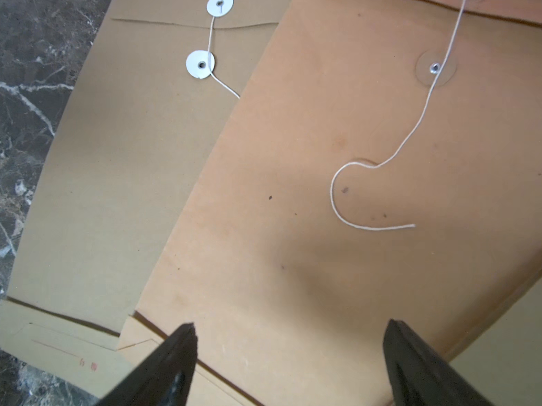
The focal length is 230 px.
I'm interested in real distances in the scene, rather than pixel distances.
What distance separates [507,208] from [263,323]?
16.4 cm

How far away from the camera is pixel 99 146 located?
0.23m

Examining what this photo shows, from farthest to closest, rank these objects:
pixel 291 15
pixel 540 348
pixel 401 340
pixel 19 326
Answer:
1. pixel 19 326
2. pixel 291 15
3. pixel 540 348
4. pixel 401 340

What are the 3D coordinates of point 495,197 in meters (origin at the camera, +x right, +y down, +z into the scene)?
(0.135, -0.003, 0.127)

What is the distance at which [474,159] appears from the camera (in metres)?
0.13

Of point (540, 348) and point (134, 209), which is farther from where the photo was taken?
point (134, 209)

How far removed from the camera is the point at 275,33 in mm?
190

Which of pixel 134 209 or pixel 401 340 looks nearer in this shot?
pixel 401 340

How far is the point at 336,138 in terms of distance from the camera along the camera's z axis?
16.1cm

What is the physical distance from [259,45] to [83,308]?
246 mm

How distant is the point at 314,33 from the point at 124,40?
19.1cm

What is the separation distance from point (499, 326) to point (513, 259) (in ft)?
0.12

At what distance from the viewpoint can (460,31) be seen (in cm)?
14.7

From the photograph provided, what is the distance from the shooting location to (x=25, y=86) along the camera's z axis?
0.889 feet

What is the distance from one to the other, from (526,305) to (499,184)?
6.5cm

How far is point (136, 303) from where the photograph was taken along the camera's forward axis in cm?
18.6

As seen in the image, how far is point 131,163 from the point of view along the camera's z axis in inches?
8.33

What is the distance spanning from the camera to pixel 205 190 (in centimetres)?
18.2

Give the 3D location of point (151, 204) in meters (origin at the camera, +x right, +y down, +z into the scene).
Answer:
(-0.096, 0.001, 0.198)

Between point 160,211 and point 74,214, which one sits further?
point 74,214

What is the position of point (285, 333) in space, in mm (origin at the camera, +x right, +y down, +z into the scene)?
(10, 78, 148)

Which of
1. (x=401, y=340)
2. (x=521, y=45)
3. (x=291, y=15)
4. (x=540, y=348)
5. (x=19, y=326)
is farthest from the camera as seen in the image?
(x=19, y=326)
